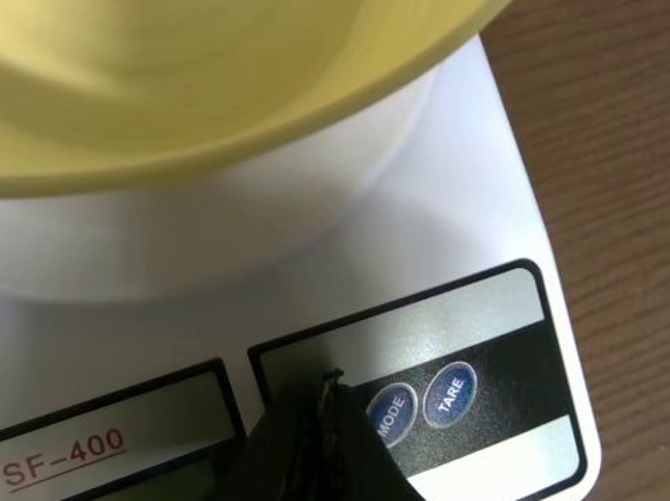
In normalised coordinates running from -1 at the left edge to +1 at the right edge, is the TARE button near (x=450, y=396)'s horizontal coordinate positive or negative? Answer: Positive
Sharing only one half of the picture, right or left, which half would mostly leave out the TARE button near (x=450, y=396)? Answer: Left
